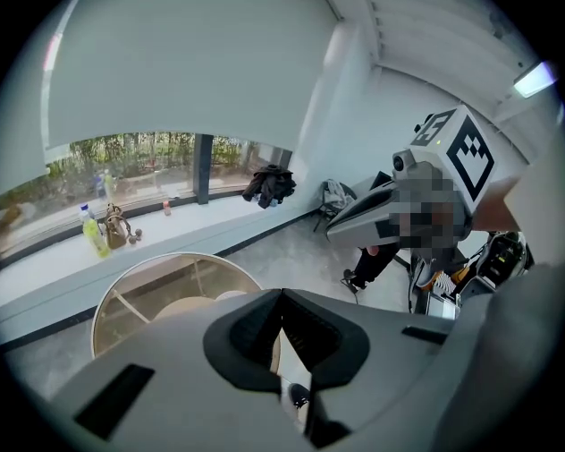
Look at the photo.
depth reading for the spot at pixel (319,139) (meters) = 1.32
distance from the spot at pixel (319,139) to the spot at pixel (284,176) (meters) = 0.59
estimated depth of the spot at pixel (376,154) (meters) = 1.79
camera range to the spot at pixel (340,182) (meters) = 2.27
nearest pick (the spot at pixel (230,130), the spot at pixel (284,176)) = spot at pixel (230,130)
